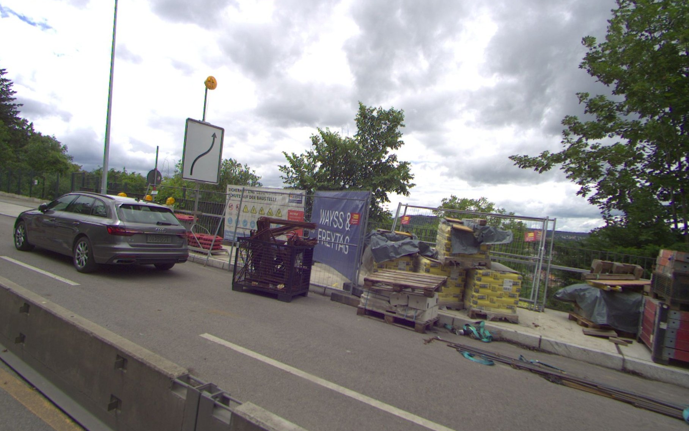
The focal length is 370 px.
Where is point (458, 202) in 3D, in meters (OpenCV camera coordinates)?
(8.09, -0.90, 26.71)

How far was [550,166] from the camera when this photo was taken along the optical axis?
932cm

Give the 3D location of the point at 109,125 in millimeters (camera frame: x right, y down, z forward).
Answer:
(-11013, -4049, 17524)

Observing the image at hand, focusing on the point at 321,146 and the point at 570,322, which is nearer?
the point at 570,322

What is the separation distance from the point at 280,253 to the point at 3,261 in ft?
17.2

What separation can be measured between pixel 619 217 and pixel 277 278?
9058 millimetres

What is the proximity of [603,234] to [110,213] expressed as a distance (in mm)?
11160

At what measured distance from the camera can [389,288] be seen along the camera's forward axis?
20.3 feet

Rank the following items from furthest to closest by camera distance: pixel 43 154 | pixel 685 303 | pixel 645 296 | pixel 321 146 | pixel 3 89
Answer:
1. pixel 3 89
2. pixel 43 154
3. pixel 321 146
4. pixel 645 296
5. pixel 685 303

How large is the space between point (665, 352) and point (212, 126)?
10.8 m

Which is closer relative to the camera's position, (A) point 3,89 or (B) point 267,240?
(B) point 267,240

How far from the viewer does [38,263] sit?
23.5ft

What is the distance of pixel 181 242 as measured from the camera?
24.8 feet

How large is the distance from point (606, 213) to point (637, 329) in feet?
11.3

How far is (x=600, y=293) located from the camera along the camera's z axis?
6.34 metres

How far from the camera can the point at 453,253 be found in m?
6.54

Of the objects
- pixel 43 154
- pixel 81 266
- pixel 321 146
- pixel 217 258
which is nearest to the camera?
pixel 81 266

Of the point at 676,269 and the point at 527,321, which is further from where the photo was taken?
the point at 527,321

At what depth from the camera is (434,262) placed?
22.4 ft

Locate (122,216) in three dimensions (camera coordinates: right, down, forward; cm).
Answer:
(-406, 2, 682)

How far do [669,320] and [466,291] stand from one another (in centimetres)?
280

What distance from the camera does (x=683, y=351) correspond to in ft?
16.5

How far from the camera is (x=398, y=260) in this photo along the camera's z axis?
7284 mm
